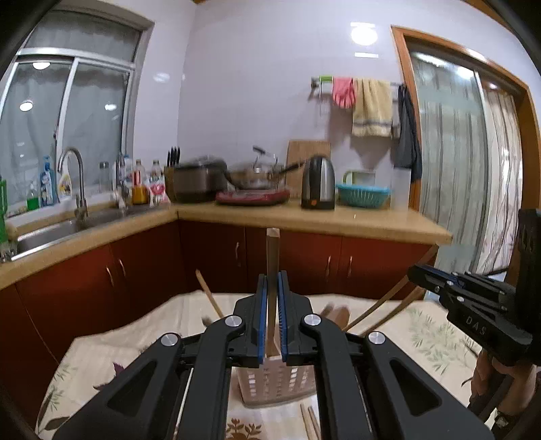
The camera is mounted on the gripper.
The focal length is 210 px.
**Question:** Now find how far the floral cloth seen at (x=421, y=330) is from the kettle seen at (x=318, y=176). (in millimetres) Format: JSON
**Answer:** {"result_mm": 653}

**Question:** Which is further into the scene, the kettle seen at (x=318, y=176) or the floral cloth? Format: JSON
**Answer:** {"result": "kettle"}

**Question:** How long is the kettle seen at (x=318, y=176) please (millimetres)? Format: JSON
**Answer:** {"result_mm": 218}

